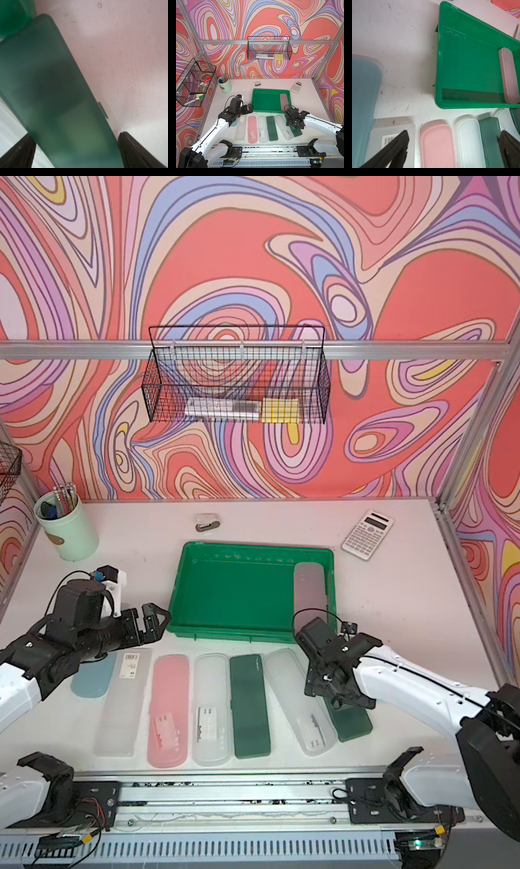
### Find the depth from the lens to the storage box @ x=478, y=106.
Approx. 0.209m

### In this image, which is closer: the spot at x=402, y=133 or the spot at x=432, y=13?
The spot at x=402, y=133

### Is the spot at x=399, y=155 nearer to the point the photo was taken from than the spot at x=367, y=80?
Yep

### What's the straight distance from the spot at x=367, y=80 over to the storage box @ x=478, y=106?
Approx. 0.232m

